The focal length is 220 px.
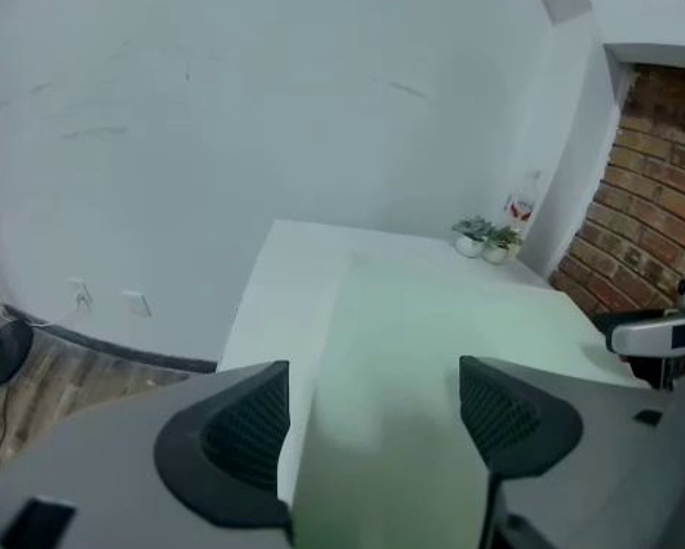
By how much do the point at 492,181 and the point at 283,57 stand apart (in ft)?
1.76

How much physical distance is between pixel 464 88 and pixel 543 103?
0.821 feet

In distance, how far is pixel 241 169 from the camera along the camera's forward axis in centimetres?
41.4

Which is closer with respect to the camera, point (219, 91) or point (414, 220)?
point (219, 91)

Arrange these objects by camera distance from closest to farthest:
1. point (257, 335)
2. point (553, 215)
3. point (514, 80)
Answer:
point (257, 335)
point (514, 80)
point (553, 215)

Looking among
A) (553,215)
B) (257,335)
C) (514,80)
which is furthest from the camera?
(553,215)

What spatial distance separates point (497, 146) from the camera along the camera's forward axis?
1.315 feet

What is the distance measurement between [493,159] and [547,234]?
0.26 m

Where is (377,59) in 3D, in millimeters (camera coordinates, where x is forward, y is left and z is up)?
(305, -50, 400)

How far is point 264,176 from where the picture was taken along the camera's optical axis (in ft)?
1.40

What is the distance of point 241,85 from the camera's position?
1.053ft

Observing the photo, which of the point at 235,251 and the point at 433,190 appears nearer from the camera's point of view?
the point at 433,190

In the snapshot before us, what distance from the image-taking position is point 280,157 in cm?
40.7

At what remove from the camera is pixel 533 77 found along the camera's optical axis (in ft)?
0.96

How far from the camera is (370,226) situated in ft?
1.66

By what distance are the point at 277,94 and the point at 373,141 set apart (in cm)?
20.5

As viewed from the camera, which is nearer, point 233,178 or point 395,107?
point 395,107

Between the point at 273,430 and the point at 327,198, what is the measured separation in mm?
446

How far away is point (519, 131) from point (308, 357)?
25.68 inches

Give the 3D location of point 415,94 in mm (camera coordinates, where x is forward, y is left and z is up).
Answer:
(344, -134, 357)

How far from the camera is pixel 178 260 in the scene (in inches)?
20.61

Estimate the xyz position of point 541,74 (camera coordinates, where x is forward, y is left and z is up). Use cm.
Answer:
(28.3, -47.1, 49.4)

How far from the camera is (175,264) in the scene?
53.0cm
